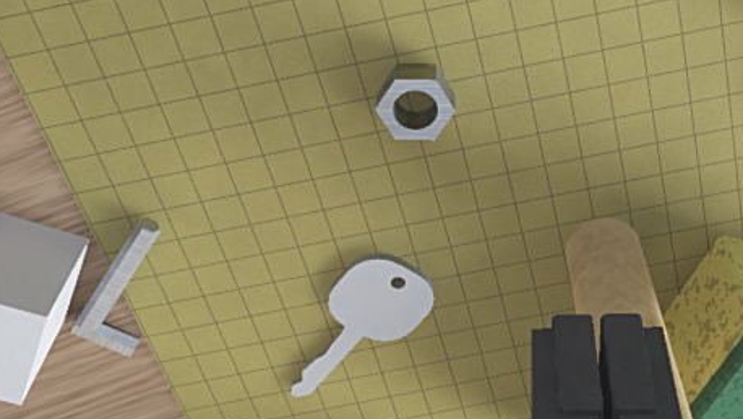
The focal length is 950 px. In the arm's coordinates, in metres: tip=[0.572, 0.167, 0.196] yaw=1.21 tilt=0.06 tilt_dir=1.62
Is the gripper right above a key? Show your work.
Key: pixel (370, 309)
Going straight down, the gripper lands at: (530, 32)
Gap right in the picture ≈ -0.043 m
Gap up in the picture ≈ -0.079 m
Picture right, in the arm's axes = (cos(yaw), sin(yaw)) = (cos(1.21), sin(1.21)) = (0.353, 0.936)
Picture up, in the arm's axes = (-sin(yaw), cos(yaw)) = (-0.936, 0.353)
Move = gap right × picture right + gap up × picture up = -0.043 × (0.353, 0.936) + (-0.079) × (-0.936, 0.353) = (0.059, -0.068) m
Target = tip + move = (0.572, 0.167) + (0.059, -0.068) = (0.631, 0.099) m
Length of the move = √(0.059² + (-0.068)²) = 0.090 m
Lined up (within 0.02 m)? 0.090 ≥ 0.02, so no
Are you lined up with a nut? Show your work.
Nut: pixel (411, 120)
Going straight down, the gripper lands at: (530, 32)
Gap right in the picture ≈ -0.029 m
Gap up in the picture ≈ -0.020 m
Picture right, in the arm's axes = (cos(yaw), sin(yaw)) = (cos(1.21), sin(1.21)) = (0.353, 0.936)
Picture up, in the arm's axes = (-sin(yaw), cos(yaw)) = (-0.936, 0.353)
Move = gap right × picture right + gap up × picture up = -0.029 × (0.353, 0.936) + (-0.020) × (-0.936, 0.353) = (0.008, -0.034) m
Target = tip + move = (0.572, 0.167) + (0.008, -0.034) = (0.580, 0.133) m
Length of the move = √(0.008² + (-0.034)²) = 0.035 m
Lined up (within 0.02 m)? 0.035 ≥ 0.02, so no
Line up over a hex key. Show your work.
Hex key: pixel (112, 289)
Going straight down, the gripper lands at: (530, 32)
Gap right in the picture ≈ -0.108 m
Gap up in the picture ≈ -0.066 m
Picture right, in the arm's axes = (cos(yaw), sin(yaw)) = (cos(1.21), sin(1.21)) = (0.353, 0.936)
Picture up, in the arm's axes = (-sin(yaw), cos(yaw)) = (-0.936, 0.353)
Move = gap right × picture right + gap up × picture up = -0.108 × (0.353, 0.936) + (-0.066) × (-0.936, 0.353) = (0.024, -0.124) m
Target = tip + move = (0.572, 0.167) + (0.024, -0.124) = (0.596, 0.043) m
Length of the move = √(0.024² + (-0.124)²) = 0.126 m
Lined up already (within 0.02 m)? 0.126 ≥ 0.02, so no
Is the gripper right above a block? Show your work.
Block: pixel (28, 298)
Going straight down, the gripper lands at: (530, 32)
Gap right in the picture ≈ -0.118 m
Gap up in the picture ≈ -0.052 m
Picture right, in the arm's axes = (cos(yaw), sin(yaw)) = (cos(1.21), sin(1.21)) = (0.353, 0.936)
Picture up, in the arm's axes = (-sin(yaw), cos(yaw)) = (-0.936, 0.353)
Move = gap right × picture right + gap up × picture up = -0.118 × (0.353, 0.936) + (-0.052) × (-0.936, 0.353) = (0.007, -0.129) m
Target = tip + move = (0.572, 0.167) + (0.007, -0.129) = (0.579, 0.038) m
Length of the move = √(0.007² + (-0.129)²) = 0.129 m
Lined up (within 0.02 m)? 0.129 ≥ 0.02, so no
